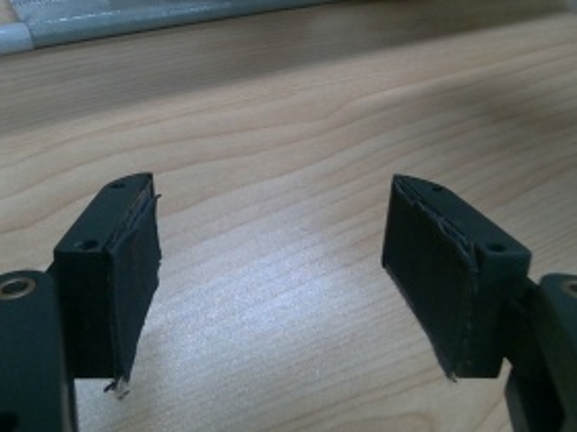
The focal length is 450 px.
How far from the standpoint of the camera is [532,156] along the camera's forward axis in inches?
9.12

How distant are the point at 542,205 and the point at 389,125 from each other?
7.7 centimetres

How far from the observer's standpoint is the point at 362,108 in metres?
0.219

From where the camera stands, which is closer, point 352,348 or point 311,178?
point 352,348

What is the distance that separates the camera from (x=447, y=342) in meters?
0.090

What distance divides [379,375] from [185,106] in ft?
0.428

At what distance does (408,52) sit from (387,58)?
16mm

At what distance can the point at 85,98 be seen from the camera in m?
0.178

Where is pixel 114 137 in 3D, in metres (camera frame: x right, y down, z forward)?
(-0.069, -0.031, 0.172)

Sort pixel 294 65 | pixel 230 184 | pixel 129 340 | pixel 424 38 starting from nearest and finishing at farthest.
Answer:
pixel 129 340
pixel 230 184
pixel 294 65
pixel 424 38

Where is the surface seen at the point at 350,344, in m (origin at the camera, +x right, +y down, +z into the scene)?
(0.020, 0.043, 0.154)

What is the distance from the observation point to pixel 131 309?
85 millimetres

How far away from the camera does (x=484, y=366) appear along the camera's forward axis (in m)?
0.087

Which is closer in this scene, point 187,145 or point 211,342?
point 211,342

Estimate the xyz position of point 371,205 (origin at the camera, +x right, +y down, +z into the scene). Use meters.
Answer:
(0.033, -0.004, 0.188)

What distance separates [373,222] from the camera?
0.602 feet

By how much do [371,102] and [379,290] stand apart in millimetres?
99

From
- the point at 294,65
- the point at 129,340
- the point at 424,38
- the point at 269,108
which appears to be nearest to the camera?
the point at 129,340

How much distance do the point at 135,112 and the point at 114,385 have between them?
4.27 inches

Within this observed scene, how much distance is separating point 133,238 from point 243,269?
0.250 feet

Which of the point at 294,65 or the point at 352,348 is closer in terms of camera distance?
the point at 352,348

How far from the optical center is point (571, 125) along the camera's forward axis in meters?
0.254

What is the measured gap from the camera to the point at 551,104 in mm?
260
